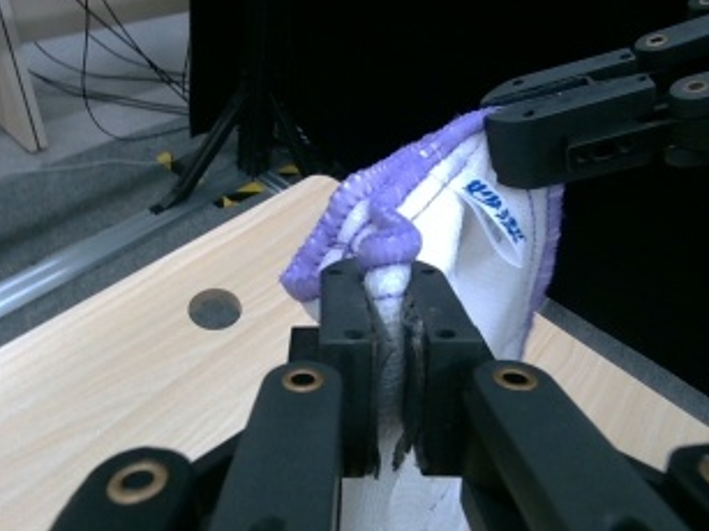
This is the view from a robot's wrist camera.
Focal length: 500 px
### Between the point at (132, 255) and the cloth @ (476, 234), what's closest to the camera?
cloth @ (476, 234)

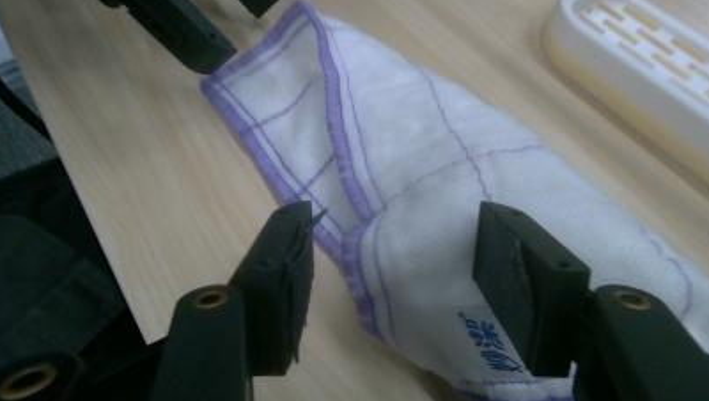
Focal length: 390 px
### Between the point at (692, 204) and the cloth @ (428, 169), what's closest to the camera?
cloth @ (428, 169)

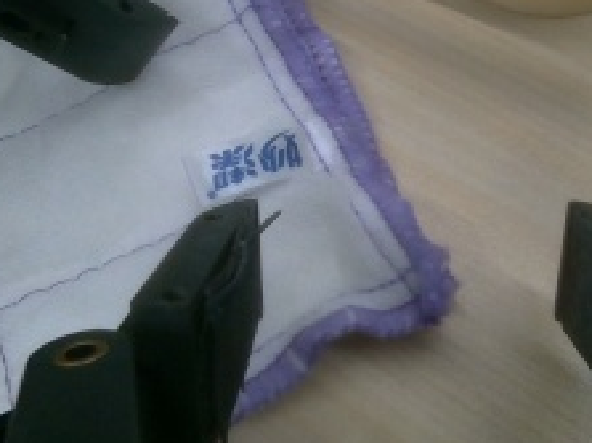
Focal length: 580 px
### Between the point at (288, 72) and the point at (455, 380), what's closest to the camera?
point at (455, 380)

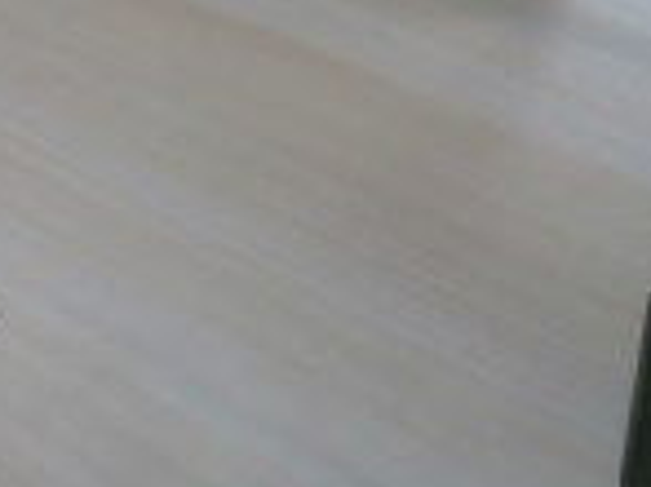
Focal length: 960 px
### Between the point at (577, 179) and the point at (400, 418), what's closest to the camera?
point at (400, 418)

